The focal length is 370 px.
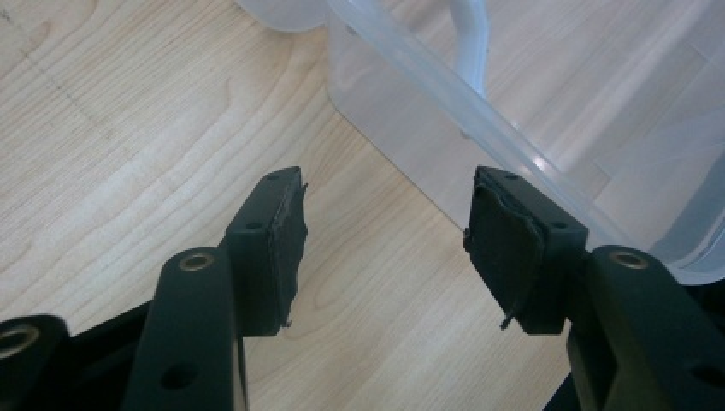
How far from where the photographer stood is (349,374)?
0.198 m

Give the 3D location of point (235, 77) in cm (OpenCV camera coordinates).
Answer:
(-7.6, -7.6, 22.1)

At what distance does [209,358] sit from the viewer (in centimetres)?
5.3

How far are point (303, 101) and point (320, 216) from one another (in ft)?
0.231

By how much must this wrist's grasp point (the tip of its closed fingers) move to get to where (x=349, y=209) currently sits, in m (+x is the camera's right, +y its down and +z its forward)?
(-0.012, 0.007, 0.106)

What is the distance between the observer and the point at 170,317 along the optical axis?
2.37 inches

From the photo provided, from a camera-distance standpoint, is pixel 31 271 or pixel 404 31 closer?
pixel 404 31

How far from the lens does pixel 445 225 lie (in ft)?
0.714

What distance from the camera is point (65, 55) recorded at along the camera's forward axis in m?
0.213

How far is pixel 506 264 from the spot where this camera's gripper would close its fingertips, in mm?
40

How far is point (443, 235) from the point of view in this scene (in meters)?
0.217

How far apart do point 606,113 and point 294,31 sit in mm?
208

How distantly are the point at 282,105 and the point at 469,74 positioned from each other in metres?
0.130

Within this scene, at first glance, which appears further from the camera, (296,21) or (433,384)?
(296,21)

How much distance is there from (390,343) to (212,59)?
0.640ft

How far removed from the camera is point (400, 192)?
8.61 inches

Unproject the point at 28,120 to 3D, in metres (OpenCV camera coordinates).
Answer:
(-0.185, -0.047, 0.204)

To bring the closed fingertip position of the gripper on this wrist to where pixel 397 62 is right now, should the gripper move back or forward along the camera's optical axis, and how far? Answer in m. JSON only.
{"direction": "forward", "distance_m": 0.021}

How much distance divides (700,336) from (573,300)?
0.96 inches

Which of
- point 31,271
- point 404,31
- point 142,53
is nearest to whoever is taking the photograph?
point 404,31

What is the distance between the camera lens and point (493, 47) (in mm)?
243

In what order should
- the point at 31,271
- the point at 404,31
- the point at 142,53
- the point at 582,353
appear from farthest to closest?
the point at 142,53, the point at 31,271, the point at 404,31, the point at 582,353

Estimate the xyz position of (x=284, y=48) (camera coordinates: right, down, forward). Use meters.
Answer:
(-0.048, -0.097, 0.228)

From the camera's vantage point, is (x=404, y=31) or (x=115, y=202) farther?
(x=115, y=202)

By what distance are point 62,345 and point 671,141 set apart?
1.050 feet

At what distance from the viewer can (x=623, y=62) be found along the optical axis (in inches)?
9.90

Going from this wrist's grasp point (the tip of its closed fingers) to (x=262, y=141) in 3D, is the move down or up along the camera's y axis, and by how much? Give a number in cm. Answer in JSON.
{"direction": "up", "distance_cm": 3.3}
